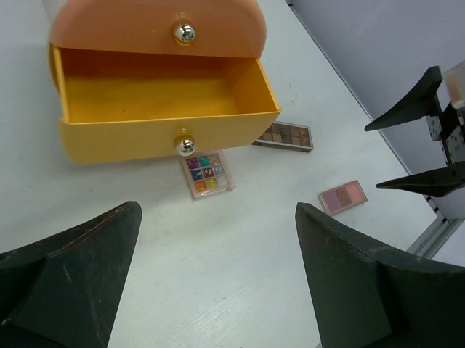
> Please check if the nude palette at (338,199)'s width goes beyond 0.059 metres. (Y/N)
N
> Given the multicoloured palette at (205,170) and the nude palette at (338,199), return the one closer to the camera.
The multicoloured palette
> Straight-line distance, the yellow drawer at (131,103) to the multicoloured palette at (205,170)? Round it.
Around 0.16 metres
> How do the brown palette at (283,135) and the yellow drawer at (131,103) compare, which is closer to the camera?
The yellow drawer
